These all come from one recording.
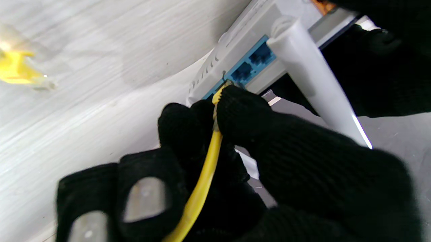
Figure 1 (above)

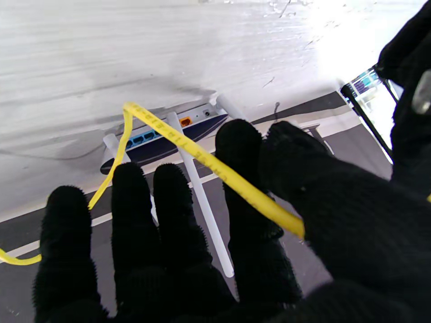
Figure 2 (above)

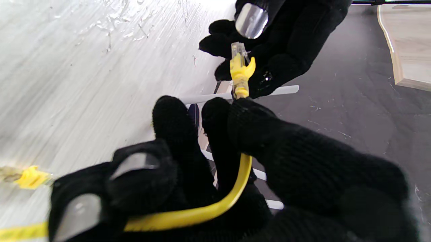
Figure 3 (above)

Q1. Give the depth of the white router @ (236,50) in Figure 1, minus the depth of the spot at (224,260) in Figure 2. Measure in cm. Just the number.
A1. -15.8

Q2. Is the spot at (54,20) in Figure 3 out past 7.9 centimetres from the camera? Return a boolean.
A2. True

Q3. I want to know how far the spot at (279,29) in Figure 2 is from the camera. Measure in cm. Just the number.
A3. 25.6

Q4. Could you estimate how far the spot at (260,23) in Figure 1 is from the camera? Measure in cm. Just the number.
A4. 9.8

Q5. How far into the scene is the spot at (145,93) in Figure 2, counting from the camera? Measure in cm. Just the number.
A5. 24.2

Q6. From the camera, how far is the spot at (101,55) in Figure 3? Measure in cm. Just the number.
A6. 17.5

